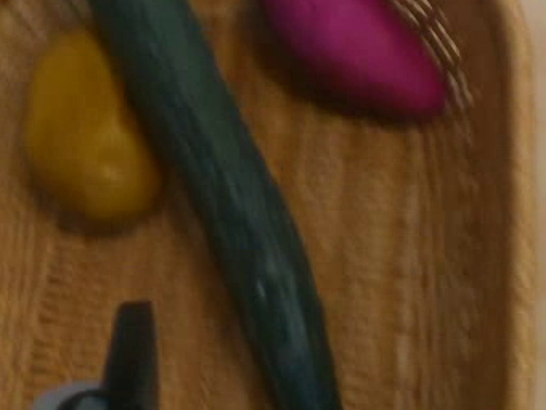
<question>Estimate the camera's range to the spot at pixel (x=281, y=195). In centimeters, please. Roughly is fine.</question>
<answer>That's 39 centimeters.</answer>
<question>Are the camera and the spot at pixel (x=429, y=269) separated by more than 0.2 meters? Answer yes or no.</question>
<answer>Yes.</answer>
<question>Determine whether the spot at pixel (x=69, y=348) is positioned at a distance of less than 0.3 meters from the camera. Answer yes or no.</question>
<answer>No.</answer>
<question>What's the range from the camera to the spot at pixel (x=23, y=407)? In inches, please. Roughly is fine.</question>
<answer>About 16 inches.</answer>
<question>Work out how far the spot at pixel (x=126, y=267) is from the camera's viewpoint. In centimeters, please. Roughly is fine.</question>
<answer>Depth: 43 centimeters.</answer>
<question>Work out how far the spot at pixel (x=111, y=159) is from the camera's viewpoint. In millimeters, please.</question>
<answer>401 millimeters or so.</answer>
